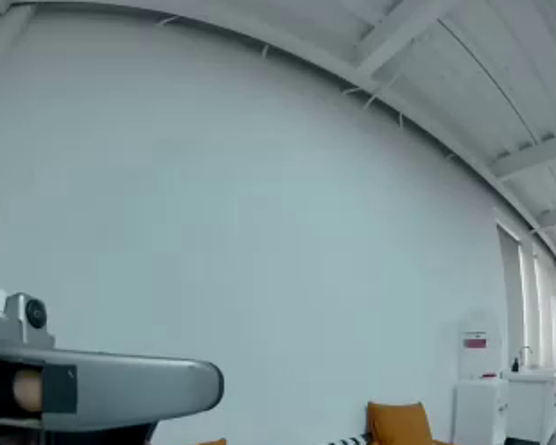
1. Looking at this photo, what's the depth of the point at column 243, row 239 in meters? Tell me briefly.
About 1.08 meters.
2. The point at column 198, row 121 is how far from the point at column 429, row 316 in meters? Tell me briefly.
About 1.63 meters apart.
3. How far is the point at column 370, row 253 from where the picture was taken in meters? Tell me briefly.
Maybe 1.39 meters.
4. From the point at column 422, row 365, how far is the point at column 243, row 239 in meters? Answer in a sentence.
I'd say 1.24 meters.
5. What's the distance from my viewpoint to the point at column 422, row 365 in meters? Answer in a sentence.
It's about 1.31 meters away.
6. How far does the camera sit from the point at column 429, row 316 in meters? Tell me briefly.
Approximately 1.47 meters.
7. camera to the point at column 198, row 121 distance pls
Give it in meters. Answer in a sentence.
The camera is 1.21 meters from the point at column 198, row 121.
